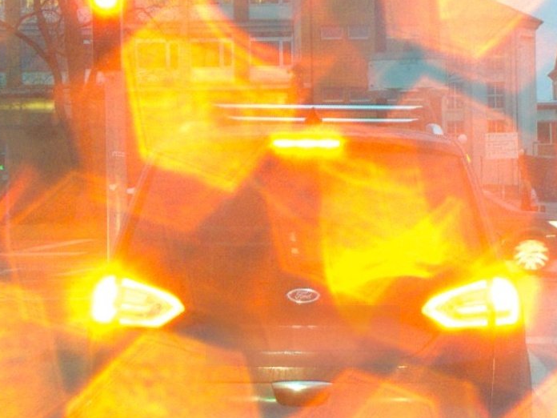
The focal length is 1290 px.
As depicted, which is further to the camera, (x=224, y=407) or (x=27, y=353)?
(x=27, y=353)

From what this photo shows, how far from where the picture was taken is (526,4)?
1554cm

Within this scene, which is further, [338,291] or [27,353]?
[27,353]

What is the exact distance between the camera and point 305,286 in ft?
15.6

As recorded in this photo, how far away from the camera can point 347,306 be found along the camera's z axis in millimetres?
4731

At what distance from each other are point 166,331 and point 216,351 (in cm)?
19

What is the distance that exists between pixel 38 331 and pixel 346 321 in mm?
8420

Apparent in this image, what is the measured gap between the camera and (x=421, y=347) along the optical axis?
4.69 meters

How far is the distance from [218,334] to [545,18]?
11618 mm

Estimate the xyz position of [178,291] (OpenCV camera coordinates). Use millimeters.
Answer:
(-364, 287, 4815)

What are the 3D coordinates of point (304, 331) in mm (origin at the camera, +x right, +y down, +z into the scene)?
(97, 423, 4711)

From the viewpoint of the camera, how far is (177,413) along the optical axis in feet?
15.5

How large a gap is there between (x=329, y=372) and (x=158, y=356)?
61cm

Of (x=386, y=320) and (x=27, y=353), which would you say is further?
(x=27, y=353)

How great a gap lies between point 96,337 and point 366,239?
3.33ft

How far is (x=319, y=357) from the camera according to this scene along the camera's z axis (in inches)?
185

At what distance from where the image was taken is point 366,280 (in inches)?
186

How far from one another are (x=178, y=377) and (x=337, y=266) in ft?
2.25

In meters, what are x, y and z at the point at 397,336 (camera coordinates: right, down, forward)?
(0.44, 0.45, 4.73)

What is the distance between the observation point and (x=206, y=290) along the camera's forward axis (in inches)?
184

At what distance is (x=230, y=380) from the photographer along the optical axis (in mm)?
4644
